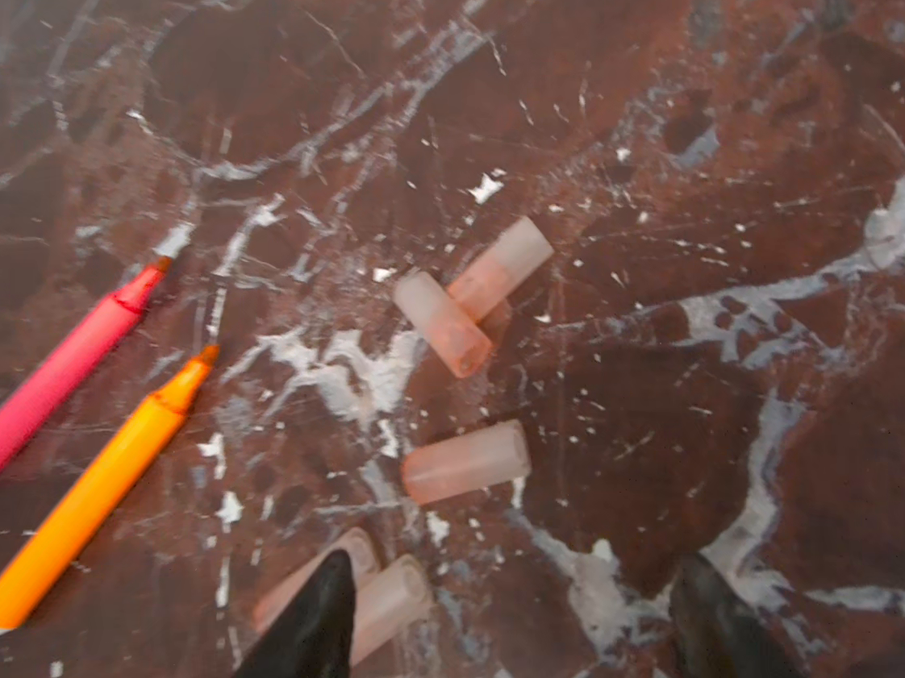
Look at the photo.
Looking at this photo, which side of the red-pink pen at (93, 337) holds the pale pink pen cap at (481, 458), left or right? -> Right.
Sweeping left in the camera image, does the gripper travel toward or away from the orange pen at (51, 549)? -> Toward.
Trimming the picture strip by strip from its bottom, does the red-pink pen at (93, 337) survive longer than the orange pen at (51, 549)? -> Yes.
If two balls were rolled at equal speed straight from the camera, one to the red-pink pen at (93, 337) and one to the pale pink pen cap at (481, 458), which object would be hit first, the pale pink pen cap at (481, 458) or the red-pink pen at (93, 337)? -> The pale pink pen cap.
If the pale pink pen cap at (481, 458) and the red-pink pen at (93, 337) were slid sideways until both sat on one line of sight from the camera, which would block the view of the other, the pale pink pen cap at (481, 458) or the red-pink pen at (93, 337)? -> The pale pink pen cap.
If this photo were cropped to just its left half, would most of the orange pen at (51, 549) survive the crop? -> Yes.
